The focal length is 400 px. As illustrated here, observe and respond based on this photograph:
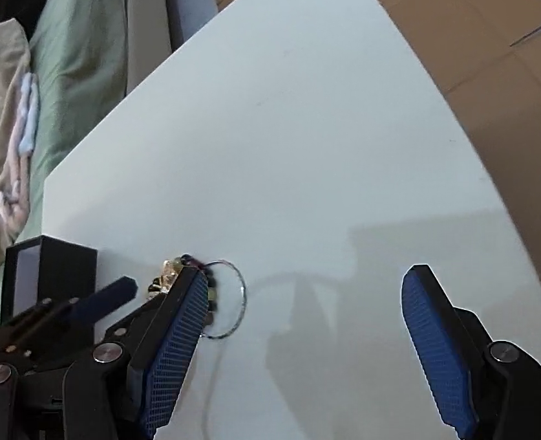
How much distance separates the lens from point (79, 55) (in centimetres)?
66.0

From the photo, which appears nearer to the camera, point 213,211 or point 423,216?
point 423,216

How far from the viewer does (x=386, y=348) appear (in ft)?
0.580

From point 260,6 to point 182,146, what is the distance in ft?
0.425

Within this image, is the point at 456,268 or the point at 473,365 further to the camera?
the point at 456,268

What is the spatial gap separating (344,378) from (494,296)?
0.082 m

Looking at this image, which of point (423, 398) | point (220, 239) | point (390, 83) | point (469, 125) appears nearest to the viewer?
point (423, 398)

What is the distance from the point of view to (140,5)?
3.115ft

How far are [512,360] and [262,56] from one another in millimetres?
256

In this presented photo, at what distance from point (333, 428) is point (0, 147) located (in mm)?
662

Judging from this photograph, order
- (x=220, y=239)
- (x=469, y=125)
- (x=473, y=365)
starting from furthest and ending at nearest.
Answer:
(x=469, y=125) → (x=220, y=239) → (x=473, y=365)

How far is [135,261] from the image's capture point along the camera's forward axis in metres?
0.309

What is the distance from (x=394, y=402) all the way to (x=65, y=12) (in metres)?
0.909

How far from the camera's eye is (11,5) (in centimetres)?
91.1

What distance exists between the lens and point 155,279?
11.21 inches

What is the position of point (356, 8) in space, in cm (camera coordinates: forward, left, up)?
(22.8, -5.5, 13.6)

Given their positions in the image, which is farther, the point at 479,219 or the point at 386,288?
the point at 386,288

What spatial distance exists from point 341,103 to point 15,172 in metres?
0.532

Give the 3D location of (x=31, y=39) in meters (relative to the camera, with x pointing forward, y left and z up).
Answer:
(0.796, 0.614, 0.427)

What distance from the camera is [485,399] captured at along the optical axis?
67mm

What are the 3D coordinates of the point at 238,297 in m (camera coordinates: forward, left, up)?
(0.239, 0.019, -0.047)

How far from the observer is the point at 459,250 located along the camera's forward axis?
165 millimetres

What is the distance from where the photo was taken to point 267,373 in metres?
0.214
